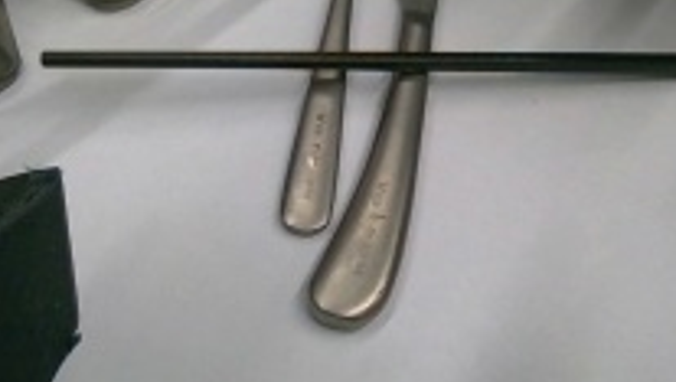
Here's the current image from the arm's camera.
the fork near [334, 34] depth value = 22.4 centimeters
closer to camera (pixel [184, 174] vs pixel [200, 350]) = pixel [200, 350]
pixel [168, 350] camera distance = 15.7 centimeters
